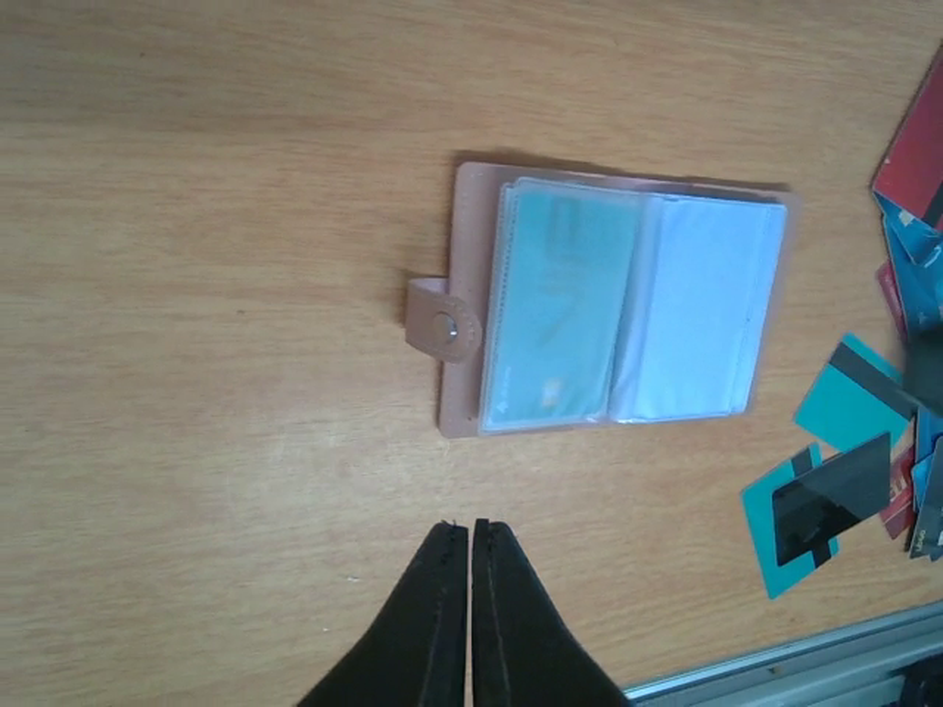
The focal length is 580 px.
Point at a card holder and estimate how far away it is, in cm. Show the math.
Pixel: (643, 312)
Opposite edges: (588, 423), (608, 176)
Size in the image = √((608 - 588)² + (423 - 176)²) = 248 px
Actual size ≈ 9.9 cm
Distance = focal length · actual size / size in the image = 580 · 9.9 / 248 = 23.2 cm
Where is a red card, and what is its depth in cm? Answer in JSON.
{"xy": [899, 519], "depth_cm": 34.8}
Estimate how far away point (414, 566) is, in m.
0.076
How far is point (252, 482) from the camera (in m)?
0.211
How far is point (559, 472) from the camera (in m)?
0.255
